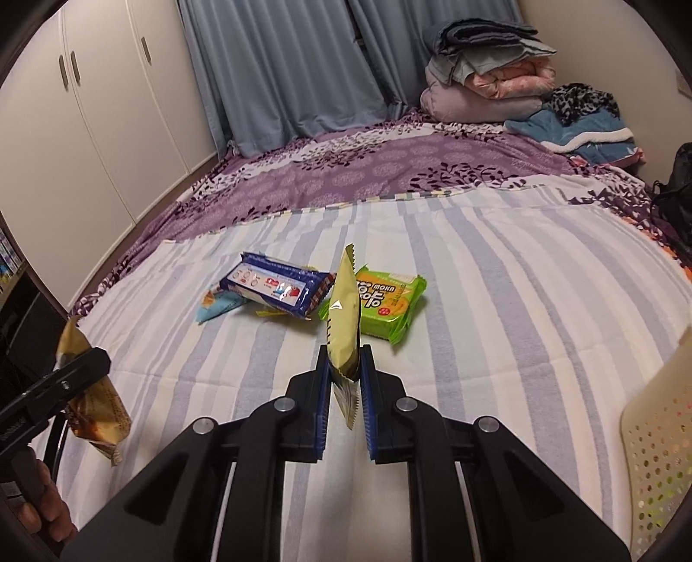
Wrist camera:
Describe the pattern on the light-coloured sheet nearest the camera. It has greyish-purple and white stripes.
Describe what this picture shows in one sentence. A black gripper holds a packet above a bed where several colourful snack packets lie, with curtains, folded bedding and white cupboards behind.
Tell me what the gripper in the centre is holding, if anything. It is holding a shiny yellow-gold packet with zigzag edges.
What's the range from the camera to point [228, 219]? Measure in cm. approx. 72.6 cm
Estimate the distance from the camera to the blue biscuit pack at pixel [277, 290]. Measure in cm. approx. 23.6 cm
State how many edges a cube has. A cube has twelve edges.
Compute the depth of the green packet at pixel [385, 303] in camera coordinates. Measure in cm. approx. 21.3 cm
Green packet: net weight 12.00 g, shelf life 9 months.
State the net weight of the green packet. 12.00 g
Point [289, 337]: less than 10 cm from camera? no
